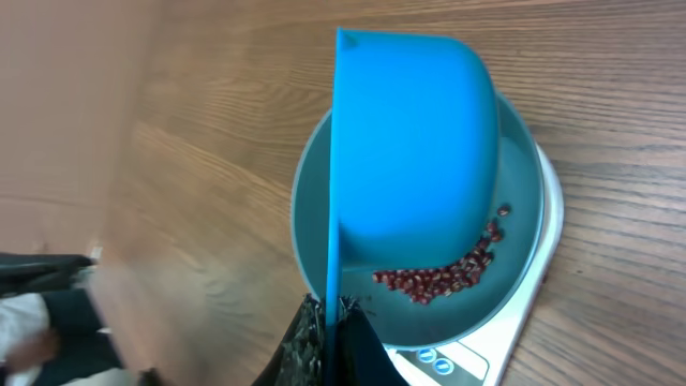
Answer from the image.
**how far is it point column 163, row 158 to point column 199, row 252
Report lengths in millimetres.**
247 mm.

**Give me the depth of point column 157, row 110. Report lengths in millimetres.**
734 mm.

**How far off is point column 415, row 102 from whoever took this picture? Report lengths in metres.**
0.093 m.

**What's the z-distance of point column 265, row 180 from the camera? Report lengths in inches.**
17.9 in.

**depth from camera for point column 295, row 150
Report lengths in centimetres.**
42.6 cm.

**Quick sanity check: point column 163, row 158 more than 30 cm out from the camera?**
Yes.

